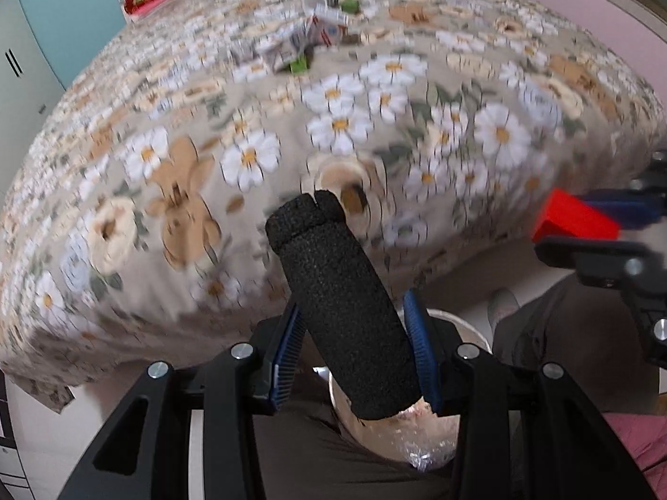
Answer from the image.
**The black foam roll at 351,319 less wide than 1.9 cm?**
Nope

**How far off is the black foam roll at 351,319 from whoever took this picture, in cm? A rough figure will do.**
About 9 cm

